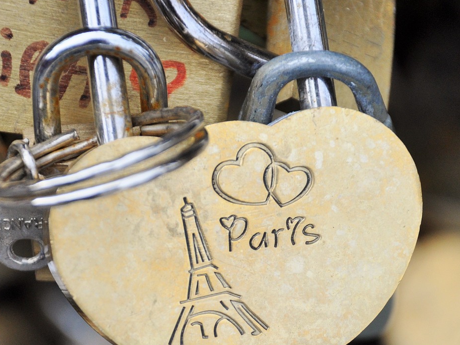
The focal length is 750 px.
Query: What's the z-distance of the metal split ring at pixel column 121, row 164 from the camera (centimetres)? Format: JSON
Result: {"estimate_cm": 8.7}
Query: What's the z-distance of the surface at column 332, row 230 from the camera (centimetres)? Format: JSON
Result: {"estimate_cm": 10.7}
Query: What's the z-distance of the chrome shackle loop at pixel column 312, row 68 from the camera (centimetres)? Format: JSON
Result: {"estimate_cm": 10.7}
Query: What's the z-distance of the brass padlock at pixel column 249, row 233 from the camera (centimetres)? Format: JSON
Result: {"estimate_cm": 10.5}
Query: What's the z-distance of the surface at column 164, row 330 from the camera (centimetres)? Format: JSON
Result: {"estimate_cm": 10.2}
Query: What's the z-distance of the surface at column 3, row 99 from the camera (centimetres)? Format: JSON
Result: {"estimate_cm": 11.9}
